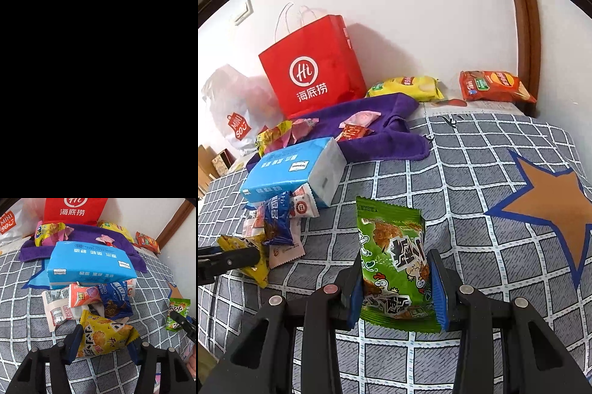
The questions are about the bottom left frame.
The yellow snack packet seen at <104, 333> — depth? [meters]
Approx. 0.095m
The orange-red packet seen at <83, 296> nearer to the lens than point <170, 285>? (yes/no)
Yes
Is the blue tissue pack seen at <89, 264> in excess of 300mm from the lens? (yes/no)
No
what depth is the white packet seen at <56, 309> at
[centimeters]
Approx. 12.6cm
